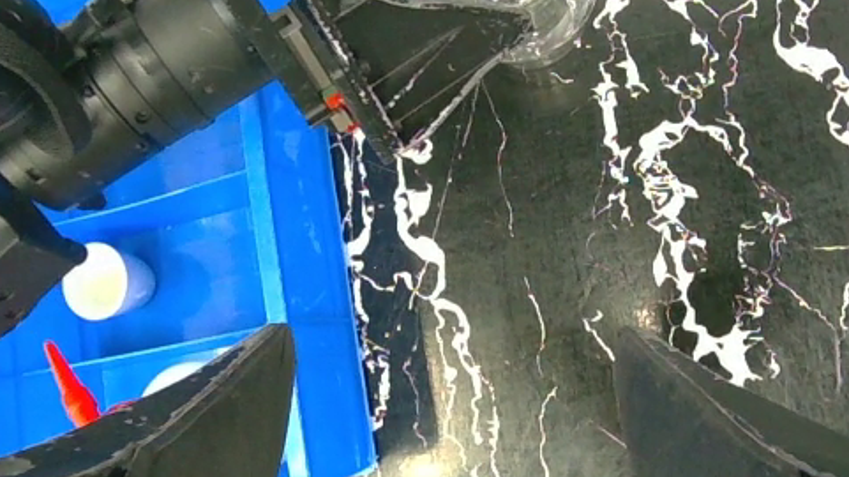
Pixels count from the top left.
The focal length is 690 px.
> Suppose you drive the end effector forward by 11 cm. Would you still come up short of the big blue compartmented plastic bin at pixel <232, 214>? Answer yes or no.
Yes
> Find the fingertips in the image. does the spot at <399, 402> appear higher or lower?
Lower
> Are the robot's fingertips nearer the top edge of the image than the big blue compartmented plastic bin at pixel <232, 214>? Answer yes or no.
No
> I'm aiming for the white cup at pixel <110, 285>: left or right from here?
Left
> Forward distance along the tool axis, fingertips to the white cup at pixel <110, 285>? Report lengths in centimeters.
16.6 cm
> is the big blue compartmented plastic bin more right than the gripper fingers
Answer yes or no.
No
